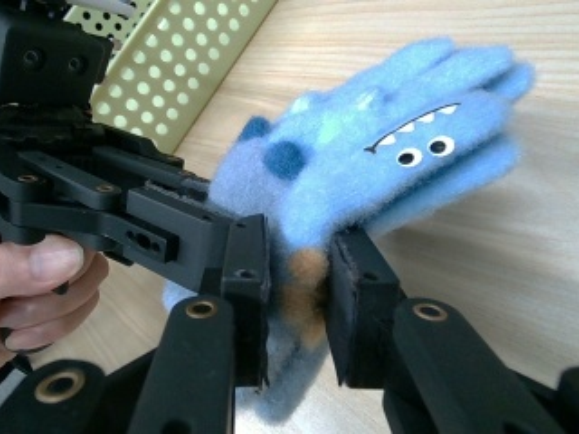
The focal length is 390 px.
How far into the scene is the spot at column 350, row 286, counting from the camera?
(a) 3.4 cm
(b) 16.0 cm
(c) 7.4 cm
(c) 7.4 cm
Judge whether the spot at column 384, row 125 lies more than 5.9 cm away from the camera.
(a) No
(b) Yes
(b) Yes
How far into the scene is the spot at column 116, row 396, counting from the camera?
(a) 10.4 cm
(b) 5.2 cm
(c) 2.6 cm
(b) 5.2 cm
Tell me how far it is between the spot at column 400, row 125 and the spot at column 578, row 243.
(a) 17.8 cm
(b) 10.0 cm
(b) 10.0 cm
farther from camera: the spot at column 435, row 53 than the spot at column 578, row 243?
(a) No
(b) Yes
(a) No
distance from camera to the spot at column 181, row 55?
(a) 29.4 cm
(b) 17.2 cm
(a) 29.4 cm
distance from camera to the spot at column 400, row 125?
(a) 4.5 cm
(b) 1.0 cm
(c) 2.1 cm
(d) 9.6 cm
(d) 9.6 cm
